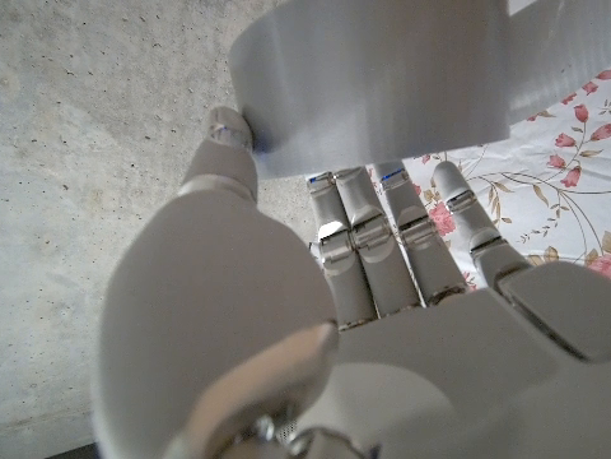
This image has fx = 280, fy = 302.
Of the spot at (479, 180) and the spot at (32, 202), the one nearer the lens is the spot at (479, 180).
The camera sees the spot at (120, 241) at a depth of 795 millimeters.
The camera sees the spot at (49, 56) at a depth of 597 millimeters.
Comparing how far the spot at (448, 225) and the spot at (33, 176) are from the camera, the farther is the spot at (33, 176).
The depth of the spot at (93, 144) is 686 millimeters.
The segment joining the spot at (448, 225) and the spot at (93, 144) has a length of 762 millimeters.
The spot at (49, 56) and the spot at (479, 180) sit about 806 millimeters from each other.
